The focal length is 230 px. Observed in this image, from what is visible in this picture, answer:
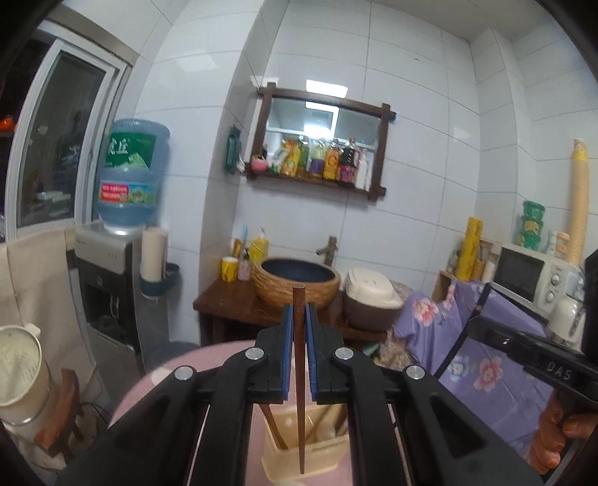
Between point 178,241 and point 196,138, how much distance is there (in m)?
0.418

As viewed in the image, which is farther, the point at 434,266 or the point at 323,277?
the point at 434,266

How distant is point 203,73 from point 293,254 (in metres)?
1.026

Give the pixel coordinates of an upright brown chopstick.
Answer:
[299, 374]

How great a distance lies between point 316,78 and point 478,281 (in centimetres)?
145.0

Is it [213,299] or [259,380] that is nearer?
[259,380]

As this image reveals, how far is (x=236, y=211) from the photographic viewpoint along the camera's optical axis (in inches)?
47.63

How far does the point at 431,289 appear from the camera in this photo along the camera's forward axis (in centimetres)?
128.7

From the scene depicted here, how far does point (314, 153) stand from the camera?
107.5cm

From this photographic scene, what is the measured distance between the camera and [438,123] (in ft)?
3.495

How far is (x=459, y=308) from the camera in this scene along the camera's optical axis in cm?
96.5

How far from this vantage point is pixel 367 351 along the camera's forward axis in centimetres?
88.1

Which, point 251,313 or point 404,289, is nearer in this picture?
point 251,313

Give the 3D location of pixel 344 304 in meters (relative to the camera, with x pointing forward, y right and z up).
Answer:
(0.875, 0.177, -0.210)

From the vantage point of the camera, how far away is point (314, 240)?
1235 millimetres

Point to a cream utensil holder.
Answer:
[295, 449]

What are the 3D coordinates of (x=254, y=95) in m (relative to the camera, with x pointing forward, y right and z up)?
(1.025, -0.244, 0.846)

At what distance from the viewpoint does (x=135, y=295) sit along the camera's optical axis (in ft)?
2.108

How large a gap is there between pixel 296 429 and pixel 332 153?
1.106 metres
